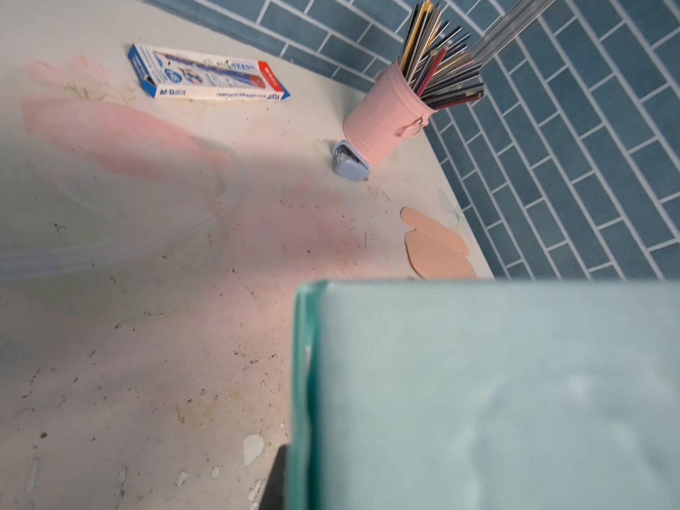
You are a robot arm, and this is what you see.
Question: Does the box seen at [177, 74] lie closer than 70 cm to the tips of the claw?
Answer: yes

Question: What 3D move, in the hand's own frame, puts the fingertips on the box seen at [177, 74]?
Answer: left 12.8 cm, up 12.0 cm, forward 32.4 cm

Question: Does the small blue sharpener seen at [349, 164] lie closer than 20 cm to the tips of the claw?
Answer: no

